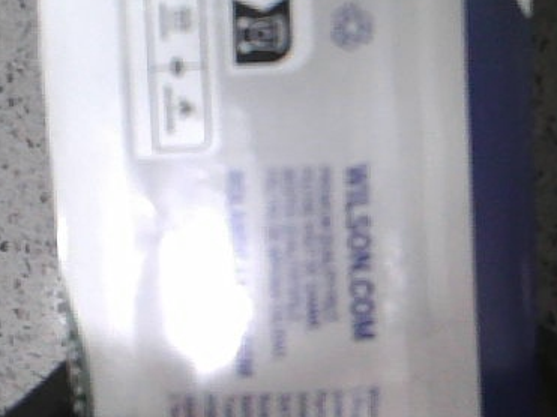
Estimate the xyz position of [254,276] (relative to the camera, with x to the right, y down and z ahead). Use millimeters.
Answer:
(-2, 7, 73)

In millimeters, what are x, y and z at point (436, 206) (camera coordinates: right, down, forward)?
(16, 0, 74)

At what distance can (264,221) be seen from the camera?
2.88 inches

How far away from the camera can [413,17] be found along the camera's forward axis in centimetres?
7.2

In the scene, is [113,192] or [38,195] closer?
[113,192]

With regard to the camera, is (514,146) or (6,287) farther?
(6,287)

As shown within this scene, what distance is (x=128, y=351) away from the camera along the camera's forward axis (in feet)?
0.25

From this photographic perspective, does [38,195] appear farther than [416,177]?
Yes

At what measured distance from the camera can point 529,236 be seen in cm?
7.9

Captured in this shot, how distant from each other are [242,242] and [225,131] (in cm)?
1.1

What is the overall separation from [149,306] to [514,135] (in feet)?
0.14

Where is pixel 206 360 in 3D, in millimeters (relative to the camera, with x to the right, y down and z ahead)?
(-7, 15, 74)

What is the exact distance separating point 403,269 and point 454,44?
0.02m

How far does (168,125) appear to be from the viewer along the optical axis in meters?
0.07

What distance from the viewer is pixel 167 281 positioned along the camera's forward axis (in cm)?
7.5

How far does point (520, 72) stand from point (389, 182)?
0.02 meters

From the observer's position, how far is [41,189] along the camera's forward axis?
17.5 cm

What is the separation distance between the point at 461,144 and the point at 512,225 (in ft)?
0.04

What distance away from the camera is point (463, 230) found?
0.07 metres

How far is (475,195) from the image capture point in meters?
0.07
